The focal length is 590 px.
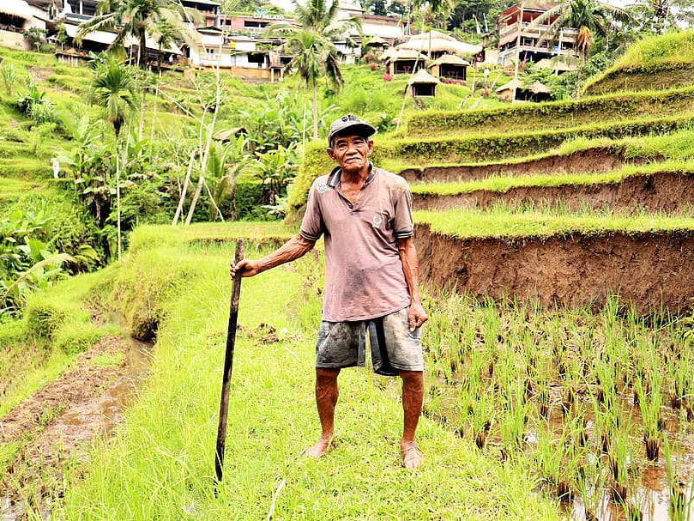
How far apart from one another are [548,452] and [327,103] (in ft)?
64.7

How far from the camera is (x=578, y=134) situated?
9119mm

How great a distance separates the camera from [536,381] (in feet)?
12.4

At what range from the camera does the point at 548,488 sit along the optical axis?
264 cm

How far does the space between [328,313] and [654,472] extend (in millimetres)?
1676

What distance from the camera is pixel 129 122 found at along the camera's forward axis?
13828mm

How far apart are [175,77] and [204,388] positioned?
28.7 m

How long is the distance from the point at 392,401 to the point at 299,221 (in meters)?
7.29

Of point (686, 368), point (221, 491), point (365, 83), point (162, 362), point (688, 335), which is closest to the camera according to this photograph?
point (221, 491)

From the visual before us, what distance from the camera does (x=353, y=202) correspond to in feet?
9.01

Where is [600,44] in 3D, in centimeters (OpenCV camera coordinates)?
(1048, -895, 2445)

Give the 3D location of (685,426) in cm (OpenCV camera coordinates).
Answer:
(176, 86, 307)

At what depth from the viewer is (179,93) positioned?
81.5 feet

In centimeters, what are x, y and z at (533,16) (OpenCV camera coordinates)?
(1105, -1447, 3499)

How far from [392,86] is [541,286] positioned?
25756 millimetres

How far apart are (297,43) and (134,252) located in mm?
8957

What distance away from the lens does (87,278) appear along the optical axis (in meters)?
11.0

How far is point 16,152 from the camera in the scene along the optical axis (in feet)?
60.3

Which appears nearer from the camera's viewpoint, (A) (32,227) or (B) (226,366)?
(B) (226,366)

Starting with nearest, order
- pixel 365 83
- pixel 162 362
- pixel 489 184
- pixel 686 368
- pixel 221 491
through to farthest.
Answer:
pixel 221 491
pixel 686 368
pixel 162 362
pixel 489 184
pixel 365 83

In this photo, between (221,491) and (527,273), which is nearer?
(221,491)

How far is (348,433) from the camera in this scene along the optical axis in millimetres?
3163

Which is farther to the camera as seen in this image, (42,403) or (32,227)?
(32,227)
